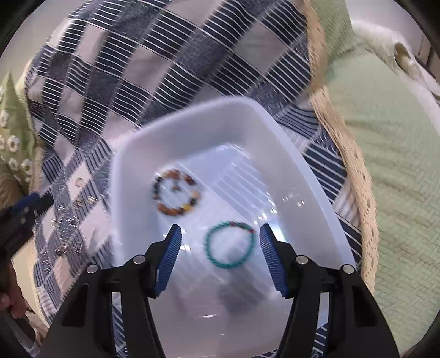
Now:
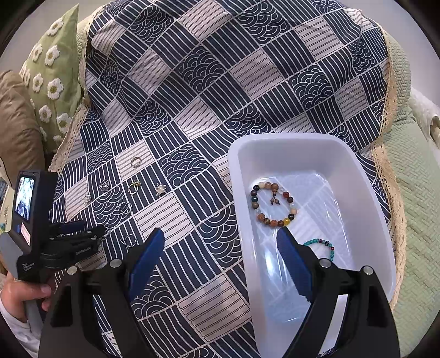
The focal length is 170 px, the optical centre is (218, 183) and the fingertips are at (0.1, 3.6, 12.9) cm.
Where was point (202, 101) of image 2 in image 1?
[114, 112]
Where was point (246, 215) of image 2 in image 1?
[119, 213]
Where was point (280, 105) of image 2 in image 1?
[177, 88]
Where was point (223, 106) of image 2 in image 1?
[131, 109]
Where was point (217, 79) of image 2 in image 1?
[117, 89]
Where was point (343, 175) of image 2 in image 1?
[257, 137]
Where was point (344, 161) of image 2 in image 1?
[253, 121]
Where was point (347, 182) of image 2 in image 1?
[263, 145]
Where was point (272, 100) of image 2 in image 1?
[168, 86]
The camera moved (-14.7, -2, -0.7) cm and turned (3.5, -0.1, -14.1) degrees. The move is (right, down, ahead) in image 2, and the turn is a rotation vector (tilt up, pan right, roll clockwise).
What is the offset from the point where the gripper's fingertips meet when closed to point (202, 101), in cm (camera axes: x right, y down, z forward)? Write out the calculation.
In image 1: (114, 112)
Lens distortion: too large to triangulate
Estimated depth ≈ 30.4 cm
Right of the camera ≈ -3.2 cm
Down from the camera ≈ -16.0 cm
From the fingertips = (right, down, depth) - fingertips = (-3.2, -16.0, 30.4) - (0.1, 3.6, 12.9) = (-3.3, -19.6, 17.5) cm
Would the fingertips close on that exact spot? no
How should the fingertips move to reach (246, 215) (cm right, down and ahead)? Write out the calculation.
In image 1: (119, 213)
Lens distortion: too large to triangulate
Estimated depth ≈ 16.7 cm
Right of the camera ≈ 2.8 cm
Down from the camera ≈ 3.3 cm
From the fingertips = (right, down, depth) - fingertips = (2.8, 3.3, 16.7) - (0.1, 3.6, 12.9) = (2.7, -0.3, 3.8) cm
Would the fingertips close on that exact spot? no
